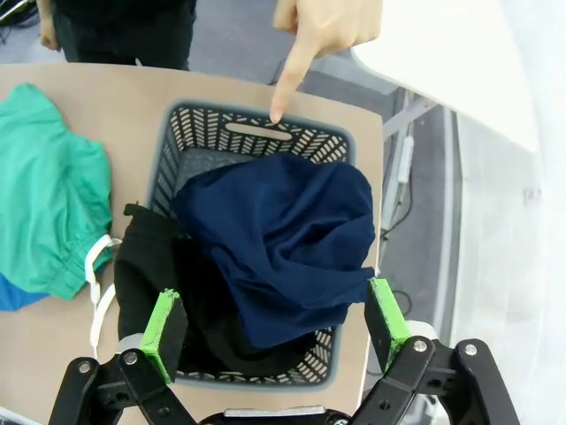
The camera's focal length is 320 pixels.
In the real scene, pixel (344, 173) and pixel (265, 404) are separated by 13.5 inches, point to point.
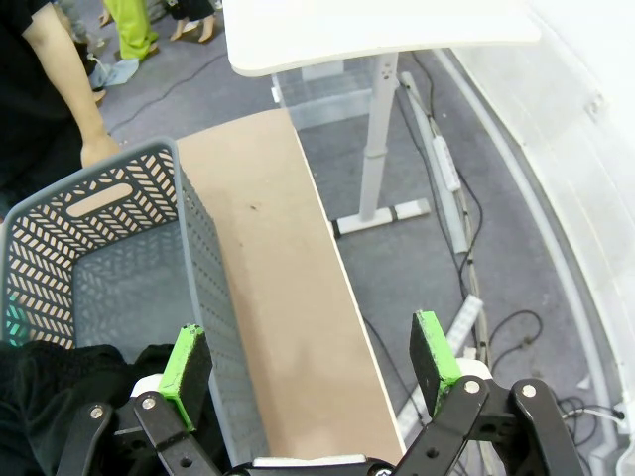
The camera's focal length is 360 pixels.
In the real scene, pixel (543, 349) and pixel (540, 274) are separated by 11.7 inches, point to point.
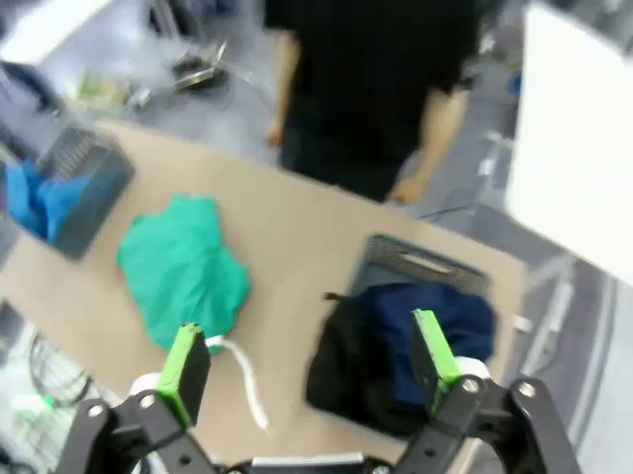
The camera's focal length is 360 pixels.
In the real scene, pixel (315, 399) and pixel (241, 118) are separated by 73.0 inches, point to point.
